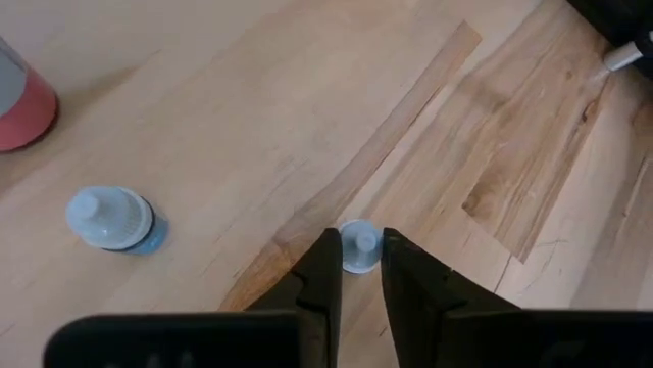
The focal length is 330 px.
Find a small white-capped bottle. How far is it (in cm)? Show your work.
Pixel: (358, 246)
Opposite edges: (359, 219), (364, 273)
Apparent size = √((364 - 359)² + (273 - 219)²) = 54 px
True size ≈ 1.8 cm
Distance = focal length × true size / apparent size = 330 × 1.8 / 54 = 11.0 cm
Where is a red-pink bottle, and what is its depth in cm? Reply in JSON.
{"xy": [22, 104], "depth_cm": 10.4}
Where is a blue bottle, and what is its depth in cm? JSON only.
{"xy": [111, 219], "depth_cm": 8.4}
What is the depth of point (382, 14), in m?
0.177
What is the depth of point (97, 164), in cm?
12.3
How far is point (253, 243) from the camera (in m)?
0.131
